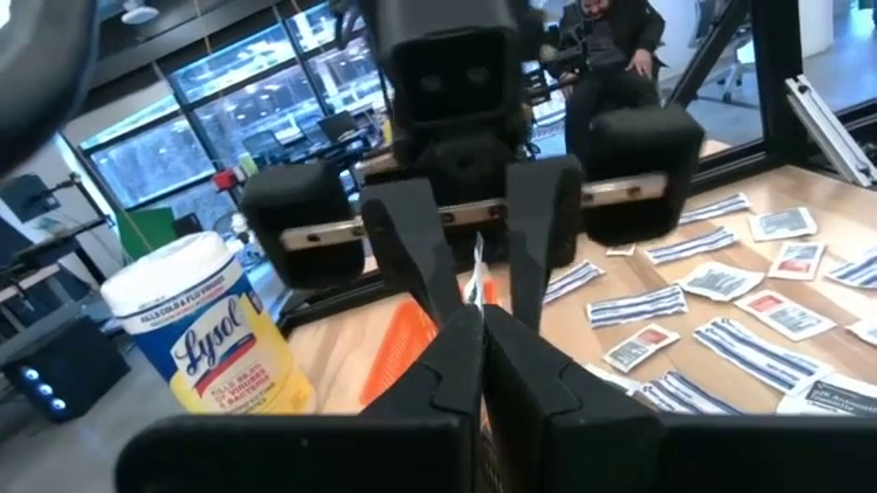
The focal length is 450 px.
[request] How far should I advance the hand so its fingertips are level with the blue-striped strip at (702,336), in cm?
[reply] The blue-striped strip at (702,336) is 22.3 cm ahead.
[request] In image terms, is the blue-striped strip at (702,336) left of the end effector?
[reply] no
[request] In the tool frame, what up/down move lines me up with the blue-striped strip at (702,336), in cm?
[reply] It's 13.6 cm down.
